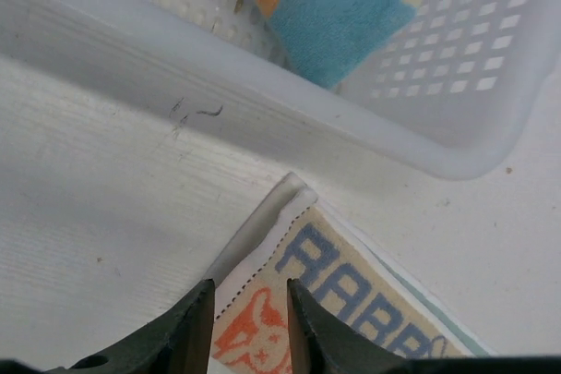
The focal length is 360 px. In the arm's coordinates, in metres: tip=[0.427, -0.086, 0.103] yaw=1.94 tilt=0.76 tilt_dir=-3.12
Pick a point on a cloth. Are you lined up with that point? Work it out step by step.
Cloth: pixel (328, 36)
Going straight down, the gripper lands at: (215, 244)
Offset right in the picture: about 0.049 m
Offset up in the picture: about 0.114 m
Picture right, in the arm's axes = (cos(yaw), sin(yaw)) = (cos(1.94), sin(1.94)) = (-0.361, 0.933)
Picture up, in the arm's axes = (-sin(yaw), cos(yaw)) = (-0.933, -0.361)
Move = offset right * picture right + offset up * picture up = 0.049 * (-0.361, 0.933) + 0.114 * (-0.933, -0.361) = (-0.124, 0.005) m
New position = tip + move = (0.427, -0.086) + (-0.124, 0.005) = (0.303, -0.081) m
Length of the move = sqrt((-0.124)^2 + 0.005^2) = 0.124 m
Lined up (within 0.02 m)? 0.124 >= 0.02, so no
